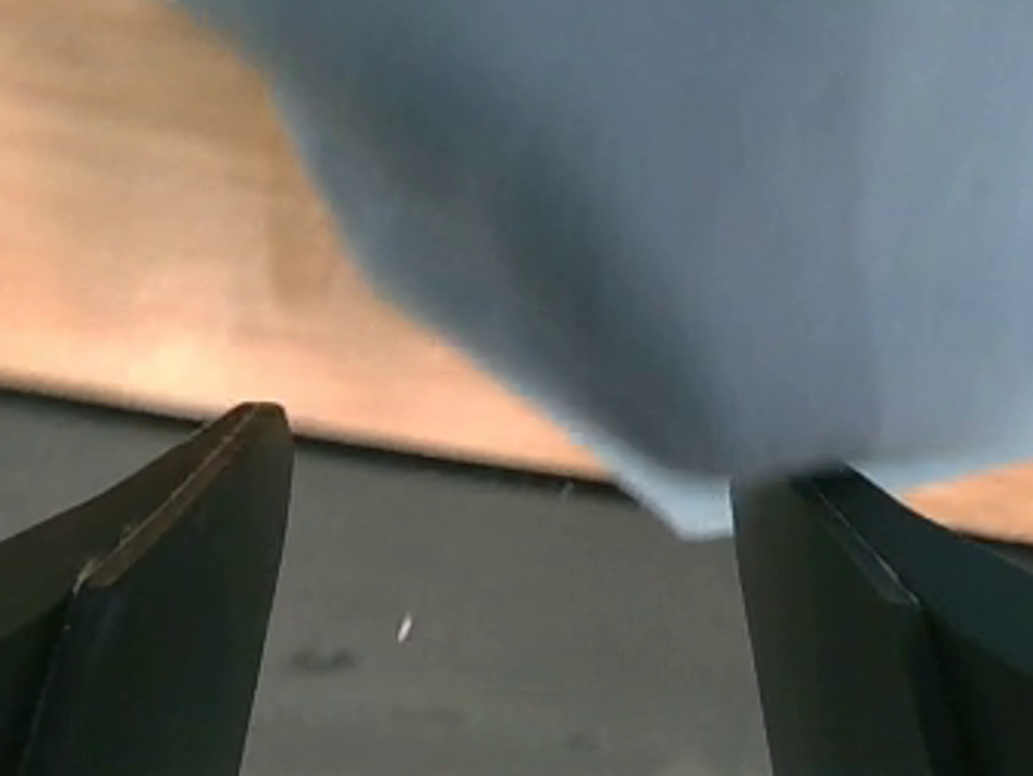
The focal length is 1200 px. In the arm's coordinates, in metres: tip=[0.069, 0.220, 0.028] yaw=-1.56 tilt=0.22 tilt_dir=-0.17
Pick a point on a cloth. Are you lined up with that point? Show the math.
Cloth: pixel (893, 19)
Going straight down, the gripper lands at: (500, 365)
Offset right in the picture ≈ 0.045 m
Offset up in the picture ≈ 0.049 m
Picture right, in the arm's axes = (cos(yaw), sin(yaw)) = (cos(-1.56), sin(-1.56)) = (0.011, -1.000)
Picture up, in the arm's axes = (-sin(yaw), cos(yaw)) = (1.000, 0.011)
Move = offset right × picture right + offset up × picture up = 0.045 × (0.011, -1.000) + 0.049 × (1.000, 0.011) = (0.049, -0.044) m
Target = tip + move = (0.069, 0.220) + (0.049, -0.044) = (0.118, 0.176) m
Length of the move = √(0.049² + (-0.044)²) = 0.066 m
Lined up (within 0.02 m)? 0.066 ≥ 0.02, so no
